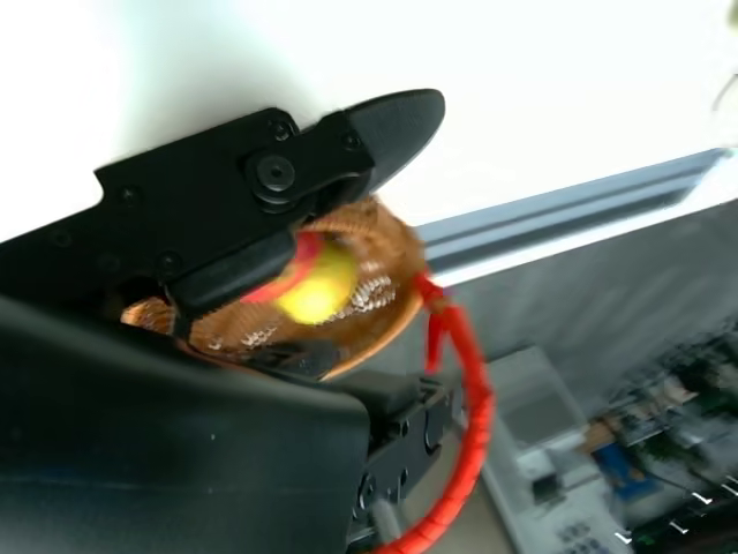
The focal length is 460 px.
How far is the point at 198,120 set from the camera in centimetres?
24.6

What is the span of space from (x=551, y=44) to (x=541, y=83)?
0.027m

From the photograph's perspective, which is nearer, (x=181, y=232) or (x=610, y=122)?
(x=181, y=232)

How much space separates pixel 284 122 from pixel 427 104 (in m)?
0.036

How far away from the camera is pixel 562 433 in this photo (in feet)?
7.942

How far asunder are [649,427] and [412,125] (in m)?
3.932

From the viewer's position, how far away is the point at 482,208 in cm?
38.4

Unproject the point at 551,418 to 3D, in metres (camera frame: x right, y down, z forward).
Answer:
(0.977, 0.751, 2.464)

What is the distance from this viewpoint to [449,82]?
0.943 ft

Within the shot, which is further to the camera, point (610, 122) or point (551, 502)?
point (551, 502)

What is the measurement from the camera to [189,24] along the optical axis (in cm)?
20.9

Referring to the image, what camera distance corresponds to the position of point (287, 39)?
0.758 feet

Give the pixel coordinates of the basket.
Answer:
(370, 289)

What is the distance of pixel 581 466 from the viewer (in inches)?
112.63

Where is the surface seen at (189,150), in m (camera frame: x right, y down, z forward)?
(-0.031, -0.022, 0.077)

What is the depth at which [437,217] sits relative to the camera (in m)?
0.371

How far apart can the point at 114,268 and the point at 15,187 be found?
0.762 feet

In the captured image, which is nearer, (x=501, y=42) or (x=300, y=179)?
(x=300, y=179)
